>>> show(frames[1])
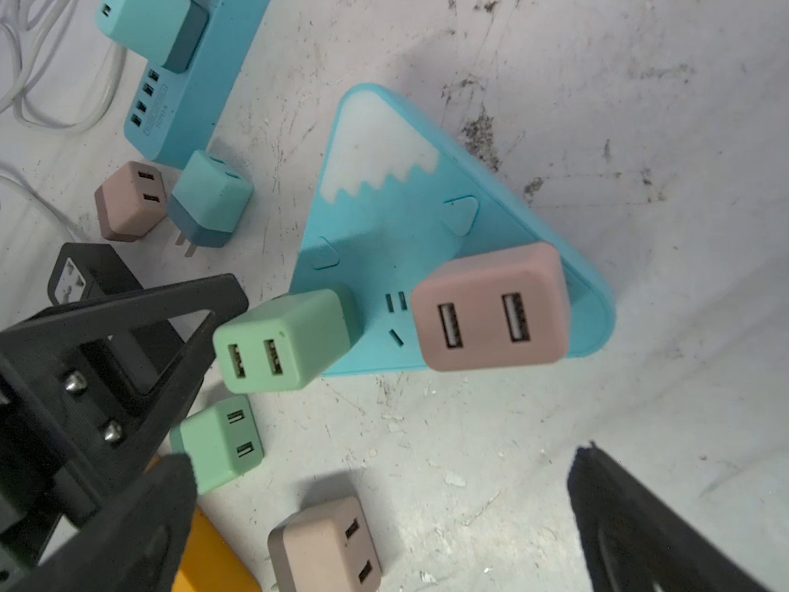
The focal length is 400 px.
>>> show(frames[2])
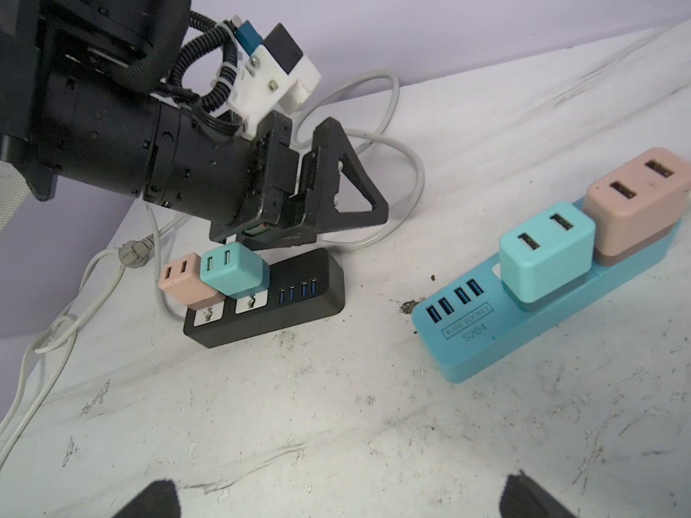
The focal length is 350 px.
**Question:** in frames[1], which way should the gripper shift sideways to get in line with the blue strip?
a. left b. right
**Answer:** a

